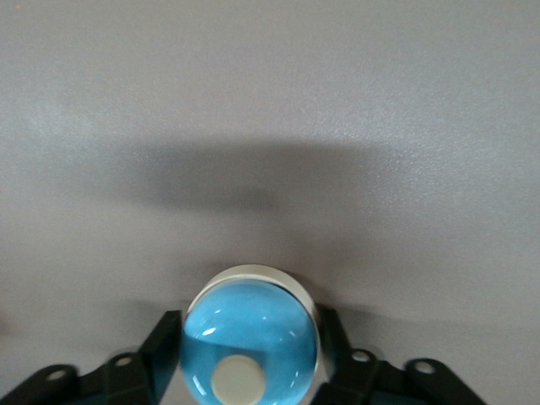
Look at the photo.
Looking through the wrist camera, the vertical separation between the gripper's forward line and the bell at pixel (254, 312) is 1 inch up.
